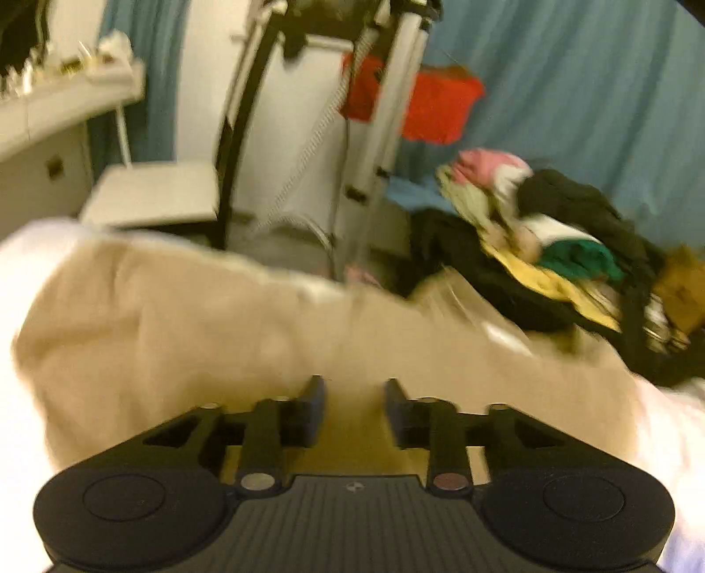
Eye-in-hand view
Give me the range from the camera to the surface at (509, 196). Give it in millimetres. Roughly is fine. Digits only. 666
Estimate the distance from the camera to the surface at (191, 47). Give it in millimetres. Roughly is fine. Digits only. 803
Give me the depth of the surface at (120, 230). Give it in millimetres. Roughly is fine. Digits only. 547
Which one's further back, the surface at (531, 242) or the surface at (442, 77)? surface at (531, 242)
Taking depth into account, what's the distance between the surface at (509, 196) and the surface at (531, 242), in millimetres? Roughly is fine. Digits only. 116
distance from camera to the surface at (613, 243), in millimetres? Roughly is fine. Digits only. 625
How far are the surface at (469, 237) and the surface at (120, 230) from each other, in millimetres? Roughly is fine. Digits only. 778
